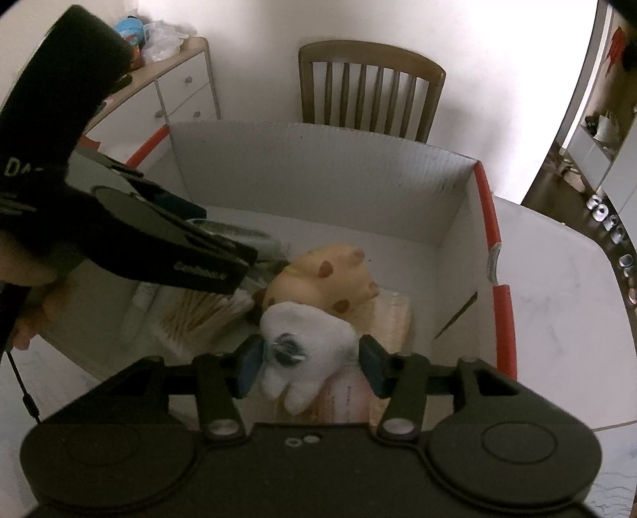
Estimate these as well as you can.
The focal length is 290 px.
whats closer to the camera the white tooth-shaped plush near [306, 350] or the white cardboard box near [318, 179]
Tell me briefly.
That would be the white tooth-shaped plush.
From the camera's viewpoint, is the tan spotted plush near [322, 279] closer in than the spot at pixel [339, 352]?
No.
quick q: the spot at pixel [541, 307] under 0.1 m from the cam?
No.
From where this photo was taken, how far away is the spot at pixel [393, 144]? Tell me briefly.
The spot at pixel [393, 144] sits about 0.203 m away.
